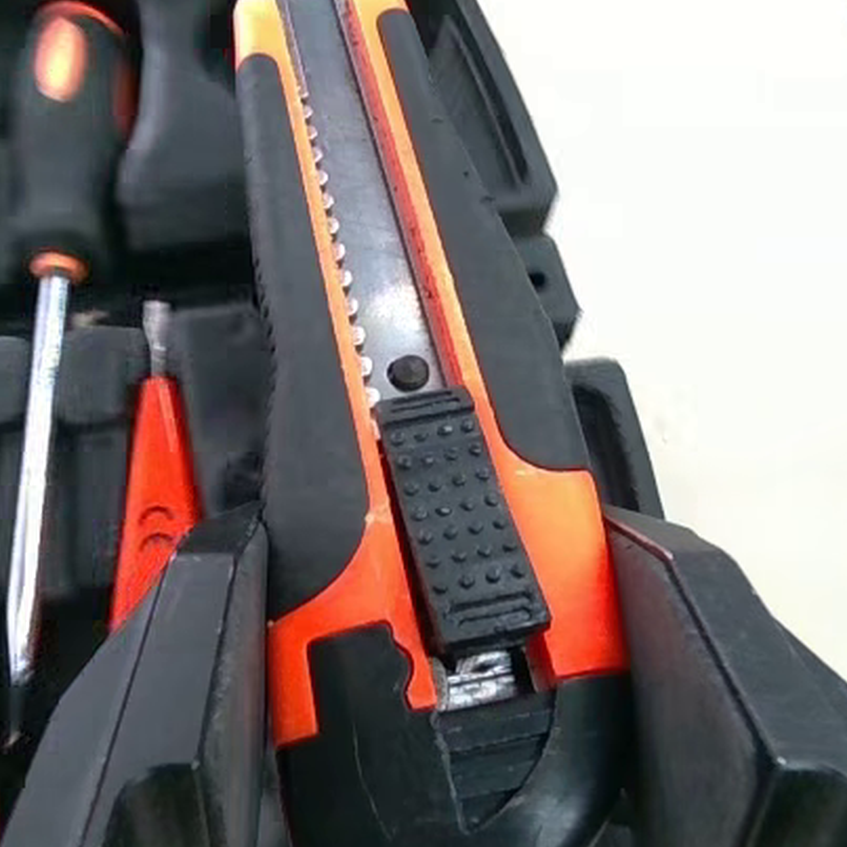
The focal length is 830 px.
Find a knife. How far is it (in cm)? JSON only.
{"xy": [417, 463], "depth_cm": 9.0}
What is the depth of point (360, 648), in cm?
8.1
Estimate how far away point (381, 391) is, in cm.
9.8
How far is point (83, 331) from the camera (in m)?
0.154
